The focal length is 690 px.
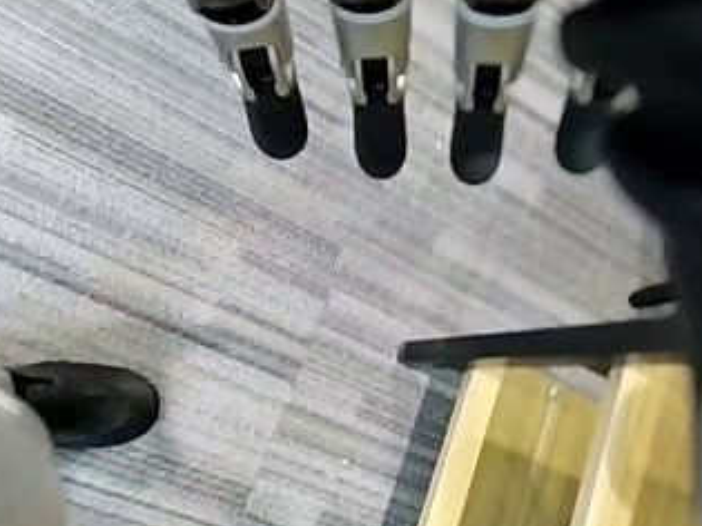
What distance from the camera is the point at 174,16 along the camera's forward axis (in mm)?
669

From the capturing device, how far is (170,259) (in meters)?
0.643

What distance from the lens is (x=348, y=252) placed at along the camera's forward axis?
69.5 centimetres

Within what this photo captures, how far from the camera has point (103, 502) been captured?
0.604 m

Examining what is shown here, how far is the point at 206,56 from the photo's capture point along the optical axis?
26.49 inches

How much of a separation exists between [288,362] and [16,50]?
0.337 m

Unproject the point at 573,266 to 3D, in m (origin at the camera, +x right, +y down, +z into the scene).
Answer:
(0.262, 0.004, 0.786)

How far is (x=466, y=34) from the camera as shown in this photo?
0.457 feet

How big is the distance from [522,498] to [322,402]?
20.6 cm

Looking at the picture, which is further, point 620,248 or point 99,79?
point 620,248

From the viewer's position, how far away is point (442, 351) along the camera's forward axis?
0.627 m

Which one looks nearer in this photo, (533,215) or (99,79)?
(99,79)

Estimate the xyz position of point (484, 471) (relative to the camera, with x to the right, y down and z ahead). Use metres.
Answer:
(0.117, 0.184, 0.594)

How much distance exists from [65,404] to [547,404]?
0.391 m

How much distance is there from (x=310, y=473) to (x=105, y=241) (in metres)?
0.270

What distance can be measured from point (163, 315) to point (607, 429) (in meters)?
0.389

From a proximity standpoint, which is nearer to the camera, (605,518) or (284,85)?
(284,85)

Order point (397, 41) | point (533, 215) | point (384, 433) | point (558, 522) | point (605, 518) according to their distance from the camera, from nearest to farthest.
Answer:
point (397, 41)
point (605, 518)
point (558, 522)
point (384, 433)
point (533, 215)

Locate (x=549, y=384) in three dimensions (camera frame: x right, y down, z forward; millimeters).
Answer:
(184, 114, 622)

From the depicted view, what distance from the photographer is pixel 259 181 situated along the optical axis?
675 millimetres

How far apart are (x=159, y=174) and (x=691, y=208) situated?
0.633 meters

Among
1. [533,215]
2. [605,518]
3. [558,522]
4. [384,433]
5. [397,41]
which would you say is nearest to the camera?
[397,41]

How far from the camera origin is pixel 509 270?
2.476 feet
